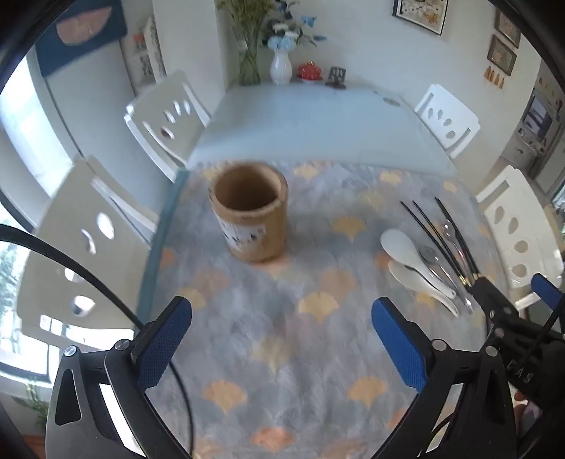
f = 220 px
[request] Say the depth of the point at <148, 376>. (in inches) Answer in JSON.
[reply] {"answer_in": 2.3}
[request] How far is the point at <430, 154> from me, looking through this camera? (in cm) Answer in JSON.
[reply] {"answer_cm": 52.5}
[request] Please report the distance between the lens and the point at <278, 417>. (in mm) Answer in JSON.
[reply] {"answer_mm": 208}
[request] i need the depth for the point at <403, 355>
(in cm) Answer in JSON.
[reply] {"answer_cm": 6.9}
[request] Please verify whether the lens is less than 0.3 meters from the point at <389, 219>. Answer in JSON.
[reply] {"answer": false}
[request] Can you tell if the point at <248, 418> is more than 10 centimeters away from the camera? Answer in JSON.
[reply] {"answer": true}
